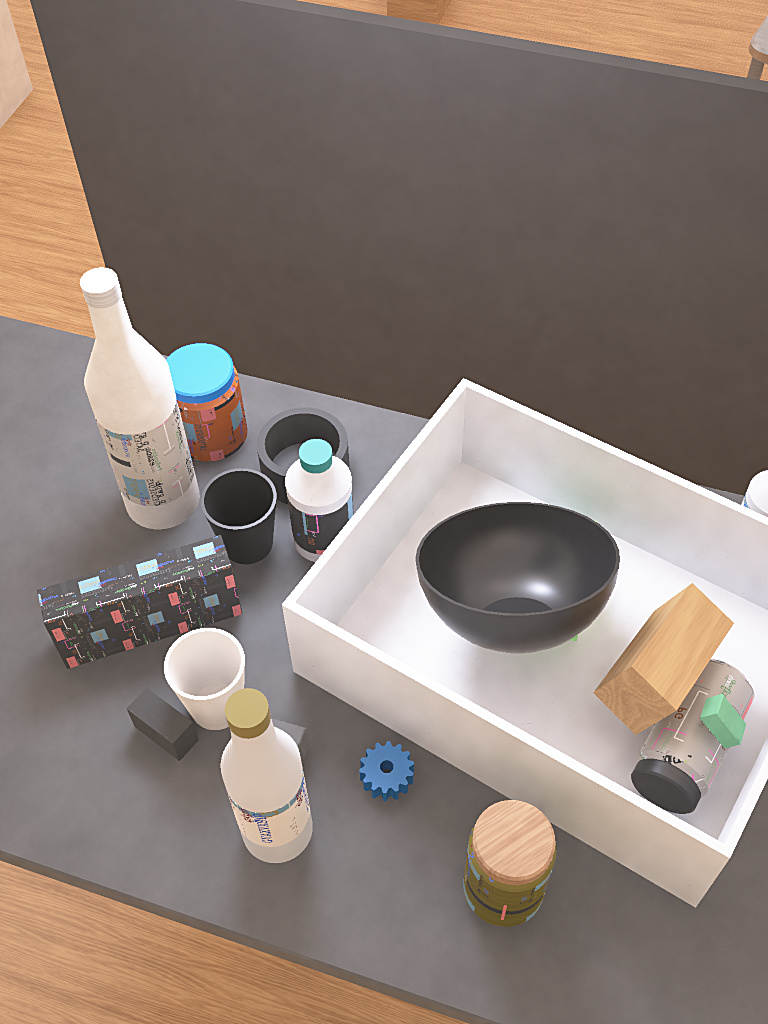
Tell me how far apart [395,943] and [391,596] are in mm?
322

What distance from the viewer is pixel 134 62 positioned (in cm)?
143.0

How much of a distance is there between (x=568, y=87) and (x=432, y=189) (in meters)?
0.234

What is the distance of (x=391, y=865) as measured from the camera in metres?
0.948

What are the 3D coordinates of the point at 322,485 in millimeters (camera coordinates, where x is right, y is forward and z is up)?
(-56, 1040, 24)

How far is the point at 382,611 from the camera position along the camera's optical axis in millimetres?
1087

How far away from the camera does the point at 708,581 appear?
110.1 centimetres

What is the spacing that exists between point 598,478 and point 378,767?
342 mm

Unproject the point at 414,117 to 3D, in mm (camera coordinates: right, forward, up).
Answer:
(36, 1361, 471)

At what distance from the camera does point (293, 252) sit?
160.4cm

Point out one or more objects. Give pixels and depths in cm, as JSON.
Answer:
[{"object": "cup", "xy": [206, 673], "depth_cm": 103.0}]

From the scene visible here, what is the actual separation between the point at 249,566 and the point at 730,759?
1.578ft

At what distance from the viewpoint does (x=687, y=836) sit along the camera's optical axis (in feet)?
2.757

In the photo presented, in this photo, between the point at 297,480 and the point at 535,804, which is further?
the point at 297,480

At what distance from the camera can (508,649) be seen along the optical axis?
942 millimetres

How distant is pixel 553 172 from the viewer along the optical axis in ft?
4.458

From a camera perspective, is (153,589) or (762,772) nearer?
(762,772)

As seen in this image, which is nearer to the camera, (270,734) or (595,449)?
(270,734)
